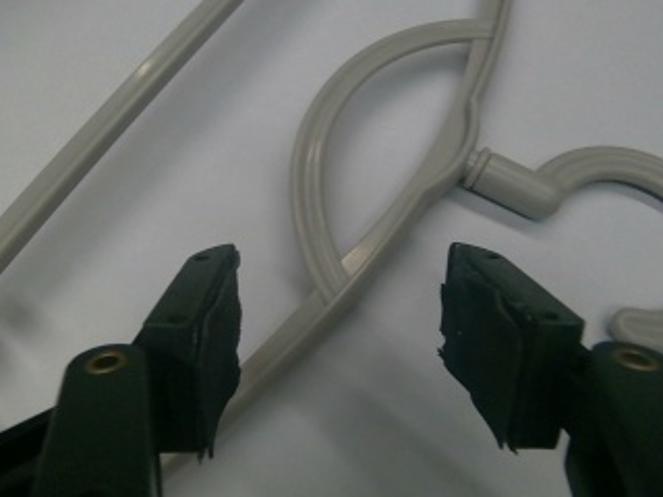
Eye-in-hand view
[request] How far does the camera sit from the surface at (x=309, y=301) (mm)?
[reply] 130 mm
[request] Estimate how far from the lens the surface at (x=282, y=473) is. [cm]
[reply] 11.3 cm
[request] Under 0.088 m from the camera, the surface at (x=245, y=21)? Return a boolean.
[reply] false
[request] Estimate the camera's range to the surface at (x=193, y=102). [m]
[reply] 0.166 m
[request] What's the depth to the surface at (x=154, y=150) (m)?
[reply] 0.156 m
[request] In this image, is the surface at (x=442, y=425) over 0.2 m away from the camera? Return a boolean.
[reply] false
